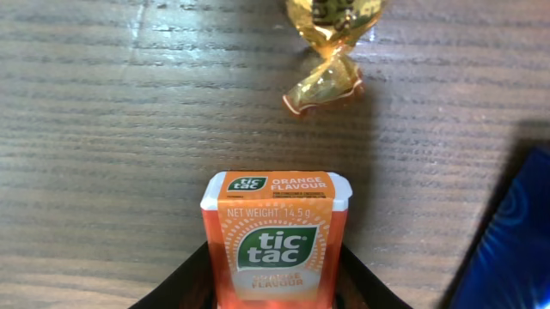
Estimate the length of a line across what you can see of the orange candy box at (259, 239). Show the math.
Physical span ≈ 3.7 cm
Opposite edges: (208, 239), (341, 239)
Span in the image = 341 − 208 = 133 px
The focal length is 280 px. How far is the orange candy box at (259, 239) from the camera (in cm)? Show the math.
Distance = focal length × physical span ÷ span in the image = 280 × 3.7 ÷ 133 = 7.8 cm
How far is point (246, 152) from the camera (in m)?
0.08
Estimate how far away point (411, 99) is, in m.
0.07
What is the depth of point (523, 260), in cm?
8.1
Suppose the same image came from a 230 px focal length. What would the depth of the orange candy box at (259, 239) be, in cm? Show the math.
Distance = focal length × physical span ÷ span in the image = 230 × 3.7 ÷ 133 = 6.4 cm
